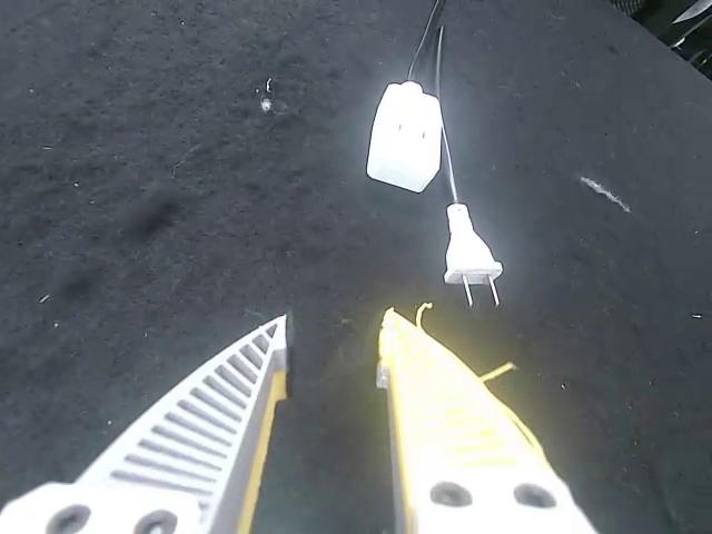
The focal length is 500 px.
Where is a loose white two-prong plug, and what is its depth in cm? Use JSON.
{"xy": [470, 256], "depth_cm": 22.3}
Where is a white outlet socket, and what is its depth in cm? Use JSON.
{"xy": [405, 136], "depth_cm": 23.2}
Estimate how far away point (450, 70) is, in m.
0.297
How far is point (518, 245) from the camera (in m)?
0.251
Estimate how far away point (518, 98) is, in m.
0.303
